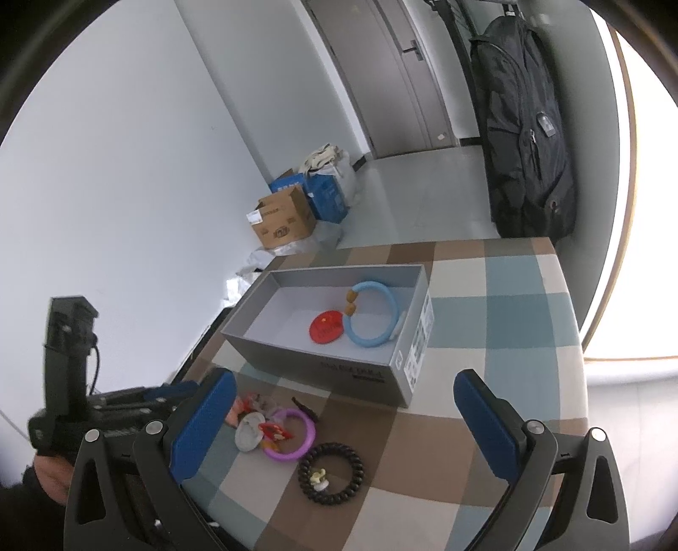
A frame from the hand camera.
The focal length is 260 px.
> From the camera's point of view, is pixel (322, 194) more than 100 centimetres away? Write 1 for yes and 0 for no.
1
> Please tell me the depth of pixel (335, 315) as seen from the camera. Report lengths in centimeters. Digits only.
28.2
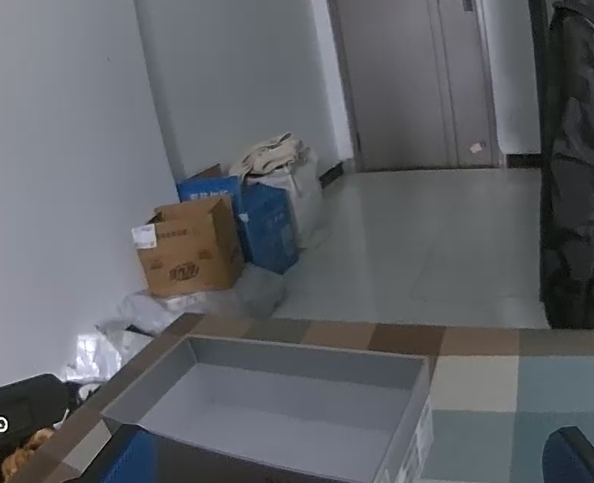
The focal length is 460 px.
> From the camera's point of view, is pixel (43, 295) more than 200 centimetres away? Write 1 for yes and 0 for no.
0
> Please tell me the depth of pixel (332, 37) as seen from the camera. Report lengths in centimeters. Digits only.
243.1
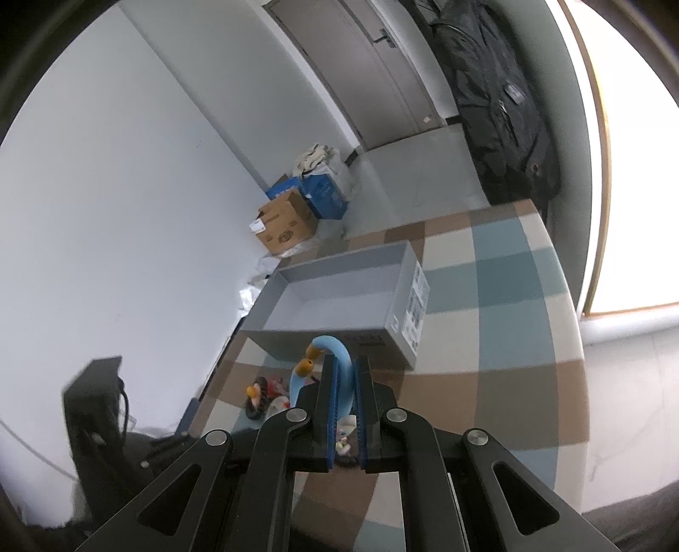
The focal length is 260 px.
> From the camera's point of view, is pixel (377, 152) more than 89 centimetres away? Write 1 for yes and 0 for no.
1
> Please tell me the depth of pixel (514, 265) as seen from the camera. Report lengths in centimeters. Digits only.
21.8
